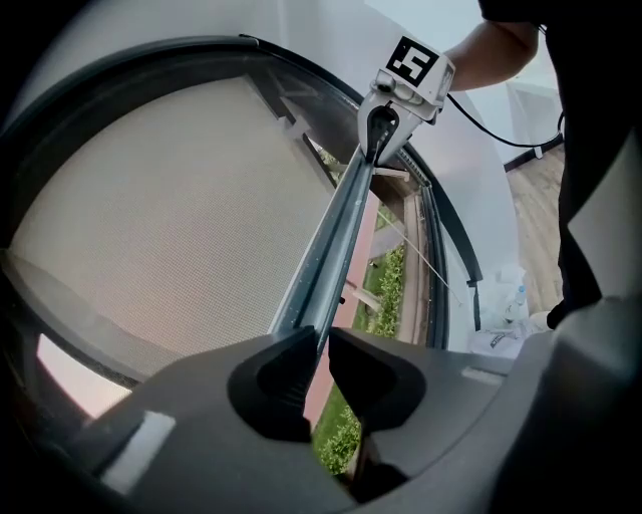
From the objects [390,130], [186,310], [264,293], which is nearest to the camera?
[390,130]

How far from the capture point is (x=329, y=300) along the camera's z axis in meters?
0.12

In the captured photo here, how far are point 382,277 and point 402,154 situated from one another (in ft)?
12.88

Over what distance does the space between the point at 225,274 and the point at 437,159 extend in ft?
2.42

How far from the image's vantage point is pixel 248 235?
0.34 meters

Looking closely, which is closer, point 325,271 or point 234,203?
point 325,271

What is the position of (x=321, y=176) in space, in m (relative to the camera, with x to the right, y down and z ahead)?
(0.003, -0.313, 0.563)

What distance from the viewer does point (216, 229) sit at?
0.932 feet

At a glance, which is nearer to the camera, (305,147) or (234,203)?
(234,203)

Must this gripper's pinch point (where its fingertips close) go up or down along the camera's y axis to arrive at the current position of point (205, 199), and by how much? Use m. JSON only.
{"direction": "up", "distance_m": 0.171}

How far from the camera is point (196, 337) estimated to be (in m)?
0.23

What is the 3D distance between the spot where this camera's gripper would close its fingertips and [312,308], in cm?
1.9

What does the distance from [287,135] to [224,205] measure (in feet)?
1.13

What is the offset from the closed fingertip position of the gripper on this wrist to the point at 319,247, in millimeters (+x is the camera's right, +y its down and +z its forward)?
(-9, -60, 21)

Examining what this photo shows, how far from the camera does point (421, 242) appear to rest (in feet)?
1.24

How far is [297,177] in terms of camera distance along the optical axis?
47.2 cm

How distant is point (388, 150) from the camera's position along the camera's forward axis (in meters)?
0.20

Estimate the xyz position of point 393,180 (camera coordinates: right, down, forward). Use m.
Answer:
(0.284, -0.291, 0.521)

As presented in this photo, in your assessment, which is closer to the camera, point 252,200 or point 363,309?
point 252,200

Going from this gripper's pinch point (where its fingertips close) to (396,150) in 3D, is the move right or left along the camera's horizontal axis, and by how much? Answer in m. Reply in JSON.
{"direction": "right", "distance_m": 0.112}

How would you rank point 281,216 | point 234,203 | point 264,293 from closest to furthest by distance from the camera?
1. point 234,203
2. point 264,293
3. point 281,216

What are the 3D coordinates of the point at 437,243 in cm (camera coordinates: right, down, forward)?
(28.8, -2.8, 31.8)

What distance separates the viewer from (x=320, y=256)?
0.424 ft

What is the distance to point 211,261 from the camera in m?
0.27

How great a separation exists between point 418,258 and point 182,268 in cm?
54.1

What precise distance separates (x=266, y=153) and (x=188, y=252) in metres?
0.34

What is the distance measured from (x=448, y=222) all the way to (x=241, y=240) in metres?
0.82
